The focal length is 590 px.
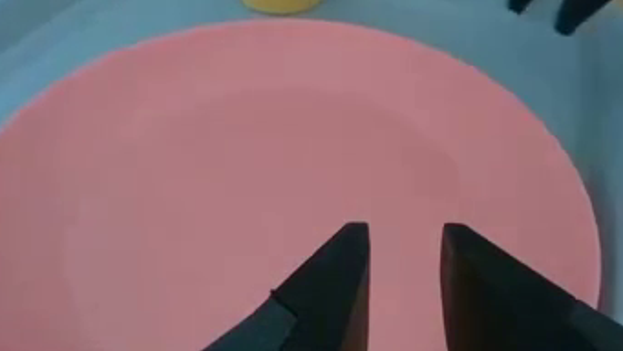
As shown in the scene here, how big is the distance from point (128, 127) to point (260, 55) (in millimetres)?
76

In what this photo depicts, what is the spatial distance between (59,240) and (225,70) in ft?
0.38

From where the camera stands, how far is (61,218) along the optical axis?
24.4cm

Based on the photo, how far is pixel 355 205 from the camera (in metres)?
0.25

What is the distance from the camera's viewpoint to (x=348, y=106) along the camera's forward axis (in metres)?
0.29

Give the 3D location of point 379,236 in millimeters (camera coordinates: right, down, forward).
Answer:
(27, 24, 236)

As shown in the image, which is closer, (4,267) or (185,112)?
(4,267)

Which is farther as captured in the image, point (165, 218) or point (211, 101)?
point (211, 101)

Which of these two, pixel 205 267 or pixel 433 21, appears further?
pixel 433 21

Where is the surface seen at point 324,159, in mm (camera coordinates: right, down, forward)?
(6, -7, 268)

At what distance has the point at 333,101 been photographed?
290 millimetres

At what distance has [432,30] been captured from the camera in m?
0.35

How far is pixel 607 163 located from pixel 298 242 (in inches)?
5.60

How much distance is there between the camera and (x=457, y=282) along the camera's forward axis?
0.289 feet

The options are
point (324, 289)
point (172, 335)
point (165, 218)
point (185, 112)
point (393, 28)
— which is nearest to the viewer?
point (324, 289)

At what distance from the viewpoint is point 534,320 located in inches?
2.67

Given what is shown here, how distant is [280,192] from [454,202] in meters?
0.07

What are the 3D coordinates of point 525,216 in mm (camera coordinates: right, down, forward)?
(85, 16, 230)

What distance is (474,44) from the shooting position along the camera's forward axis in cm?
34.0

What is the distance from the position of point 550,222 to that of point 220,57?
18.1cm

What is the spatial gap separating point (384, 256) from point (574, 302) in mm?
158

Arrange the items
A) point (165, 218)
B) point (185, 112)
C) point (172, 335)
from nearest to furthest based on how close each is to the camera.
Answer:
point (172, 335)
point (165, 218)
point (185, 112)

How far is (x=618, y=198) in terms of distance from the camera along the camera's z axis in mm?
233
